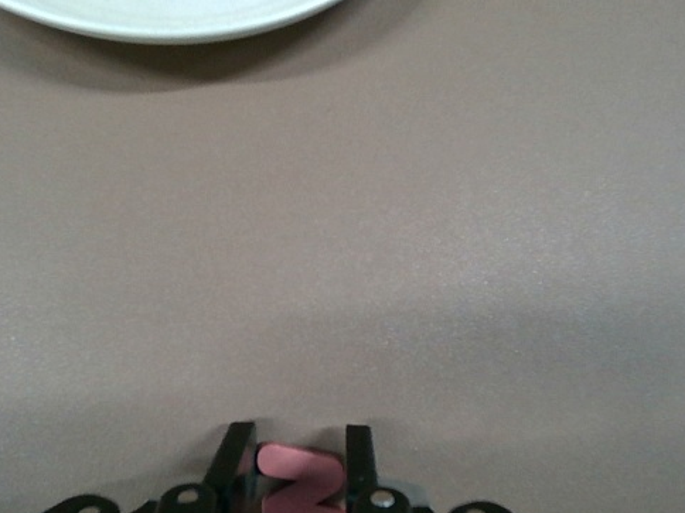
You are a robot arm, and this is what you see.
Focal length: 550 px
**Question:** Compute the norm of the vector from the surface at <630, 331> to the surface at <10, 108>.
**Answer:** 0.213 m.

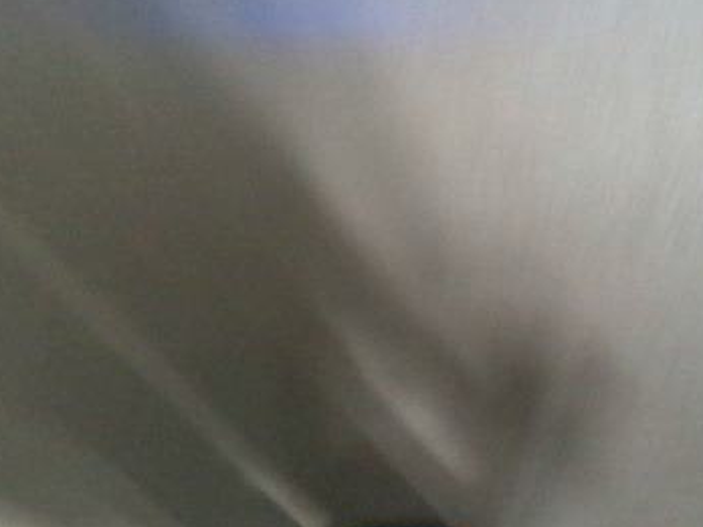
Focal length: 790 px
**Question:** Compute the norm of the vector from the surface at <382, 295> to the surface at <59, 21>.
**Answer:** 0.059 m.

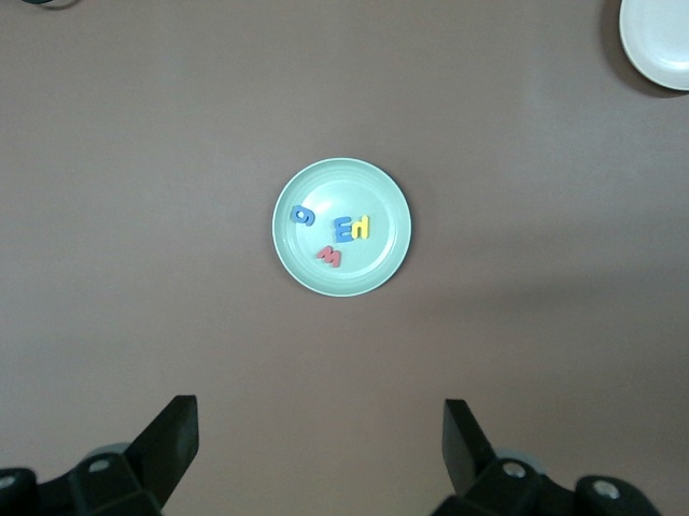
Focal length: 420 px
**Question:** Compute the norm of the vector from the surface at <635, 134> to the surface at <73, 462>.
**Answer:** 1.021 m.

